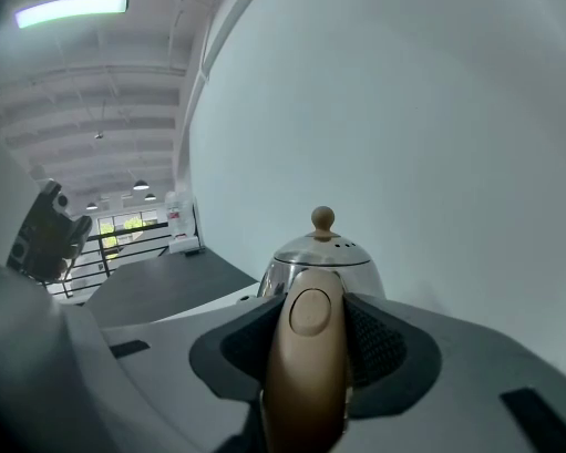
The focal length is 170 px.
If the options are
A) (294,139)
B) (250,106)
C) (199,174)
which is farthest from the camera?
(199,174)

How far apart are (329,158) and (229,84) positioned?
0.729 metres

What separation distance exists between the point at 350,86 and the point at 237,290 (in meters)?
0.679

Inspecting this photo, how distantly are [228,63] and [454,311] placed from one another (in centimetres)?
117.8

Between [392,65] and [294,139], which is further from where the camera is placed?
[294,139]

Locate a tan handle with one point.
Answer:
(304, 380)

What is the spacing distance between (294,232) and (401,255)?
0.247 metres

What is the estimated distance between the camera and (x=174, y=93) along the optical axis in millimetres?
2613

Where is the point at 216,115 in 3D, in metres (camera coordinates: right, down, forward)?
(-0.392, -0.601, 0.799)

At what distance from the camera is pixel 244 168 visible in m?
0.577

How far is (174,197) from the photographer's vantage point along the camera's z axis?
1.485 m

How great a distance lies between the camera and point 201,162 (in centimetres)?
122.3

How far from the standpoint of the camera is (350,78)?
19.7 centimetres

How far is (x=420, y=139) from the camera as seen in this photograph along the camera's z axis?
0.144 metres

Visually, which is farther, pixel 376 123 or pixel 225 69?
pixel 225 69

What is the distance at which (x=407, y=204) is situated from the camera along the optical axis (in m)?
0.178

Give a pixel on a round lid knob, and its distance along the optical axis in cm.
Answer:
(322, 218), 13.4 cm

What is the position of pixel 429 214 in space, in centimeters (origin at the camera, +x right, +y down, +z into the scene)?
(17.8, -1.1, 15.6)

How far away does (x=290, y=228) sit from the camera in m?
0.406
